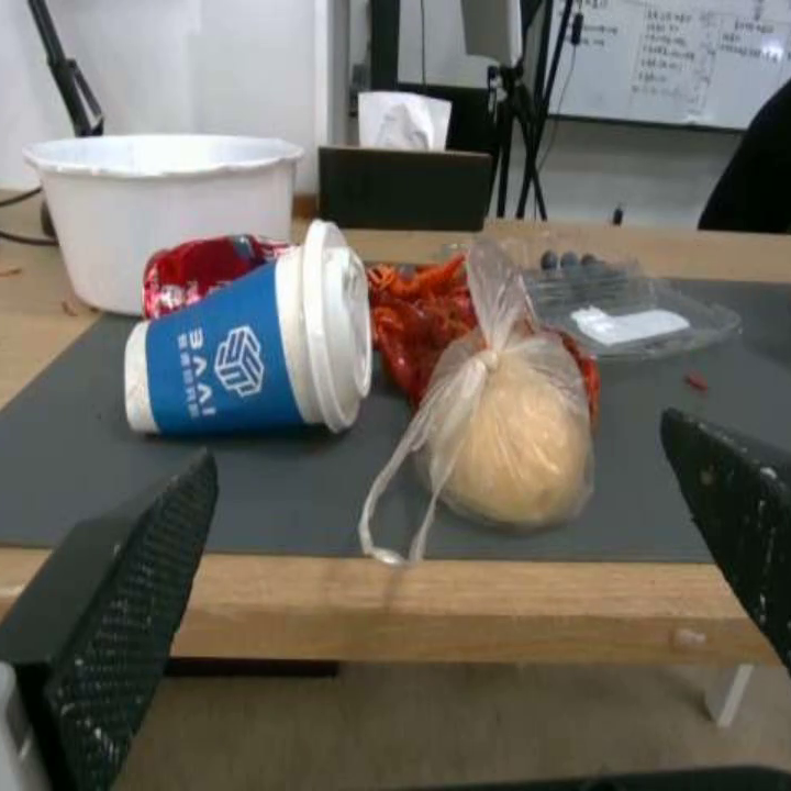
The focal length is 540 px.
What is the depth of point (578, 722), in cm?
113.3
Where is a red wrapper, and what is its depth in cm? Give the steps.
Location: (188, 270)
Edge pixels: (144, 292), (259, 238)
Apparent span = sqrt((259 - 144)^2 + (292 - 238)^2) = 127 px
Physical span ≈ 7.9 cm
Depth = focal length * physical span / apparent span = 540 * 7.9 / 127 = 33.6 cm
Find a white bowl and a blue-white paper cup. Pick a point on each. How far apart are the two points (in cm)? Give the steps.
White bowl: at (132, 196), depth ≈ 38.0 cm
Blue-white paper cup: at (271, 353), depth ≈ 27.2 cm
Gap in the image plane ≈ 15.2 cm
Depth gap = 38.0 - 27.2 = 10.8 cm
Distance = sqrt(gap in the image plane^2 + depth gap^2) = sqrt(15.2^2 + 10.8^2) = 18.6 cm
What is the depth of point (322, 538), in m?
0.245
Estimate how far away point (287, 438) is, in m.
0.306
